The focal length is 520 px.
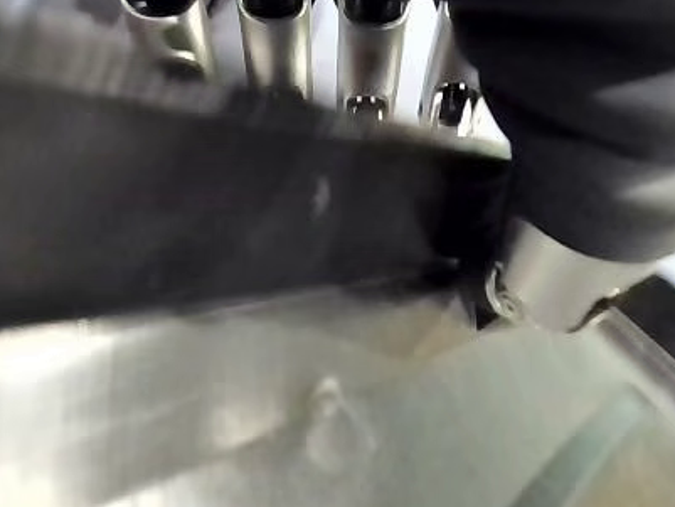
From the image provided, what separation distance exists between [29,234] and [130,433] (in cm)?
3.6

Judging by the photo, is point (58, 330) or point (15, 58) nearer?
point (15, 58)

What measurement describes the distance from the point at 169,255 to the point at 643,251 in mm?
81

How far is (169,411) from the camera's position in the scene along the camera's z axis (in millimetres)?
93

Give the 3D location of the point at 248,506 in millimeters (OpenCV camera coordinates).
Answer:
(-15, 42, 90)

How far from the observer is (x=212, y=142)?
8.6 centimetres

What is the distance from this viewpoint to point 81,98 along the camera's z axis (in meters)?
0.069

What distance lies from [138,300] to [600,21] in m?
0.084

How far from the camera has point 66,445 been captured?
0.083 meters

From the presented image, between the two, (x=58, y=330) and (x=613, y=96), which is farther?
(x=58, y=330)

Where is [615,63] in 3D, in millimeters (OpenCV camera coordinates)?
(33, -23, 63)

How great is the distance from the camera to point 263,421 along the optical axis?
0.099 m

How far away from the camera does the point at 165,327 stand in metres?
0.100

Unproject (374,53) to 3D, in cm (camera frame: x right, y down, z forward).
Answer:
(0.9, -5.2, 13.4)

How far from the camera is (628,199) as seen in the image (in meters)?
0.079

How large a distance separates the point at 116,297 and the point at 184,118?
0.119ft

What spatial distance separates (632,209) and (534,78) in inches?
1.02

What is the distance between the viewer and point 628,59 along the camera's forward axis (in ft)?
0.204

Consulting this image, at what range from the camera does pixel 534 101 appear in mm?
73
